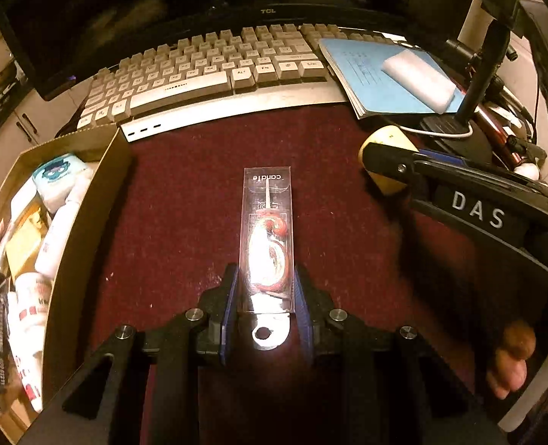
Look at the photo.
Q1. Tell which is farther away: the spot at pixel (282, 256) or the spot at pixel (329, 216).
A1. the spot at pixel (329, 216)

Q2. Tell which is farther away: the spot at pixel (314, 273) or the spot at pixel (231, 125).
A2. the spot at pixel (231, 125)

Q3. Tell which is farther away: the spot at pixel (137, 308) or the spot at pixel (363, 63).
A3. the spot at pixel (363, 63)

